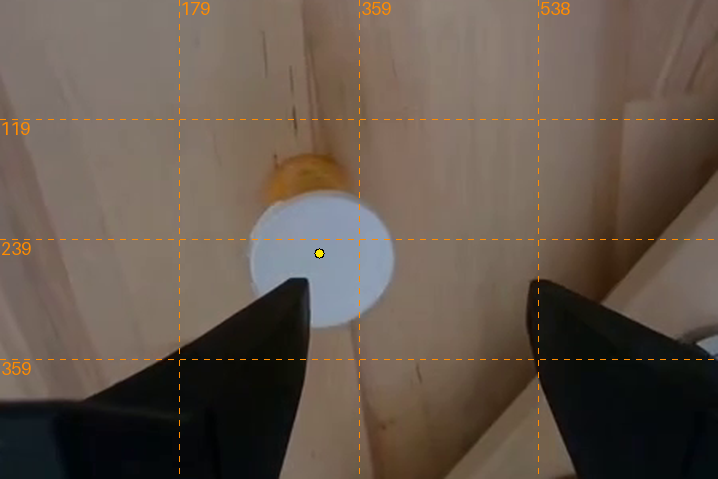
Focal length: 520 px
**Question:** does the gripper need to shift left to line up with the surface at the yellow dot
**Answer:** yes

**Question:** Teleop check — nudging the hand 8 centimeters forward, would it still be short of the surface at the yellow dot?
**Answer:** no

